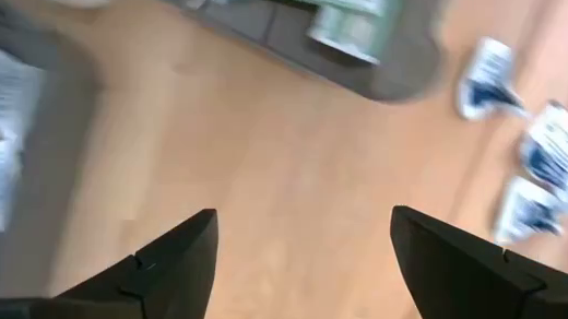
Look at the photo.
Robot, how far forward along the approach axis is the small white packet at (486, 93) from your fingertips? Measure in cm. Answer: ~11 cm
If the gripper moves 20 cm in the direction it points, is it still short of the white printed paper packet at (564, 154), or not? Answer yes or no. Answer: No
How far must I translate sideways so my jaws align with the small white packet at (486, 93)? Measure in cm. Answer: Right by 12 cm
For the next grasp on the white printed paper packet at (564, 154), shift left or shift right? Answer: Right
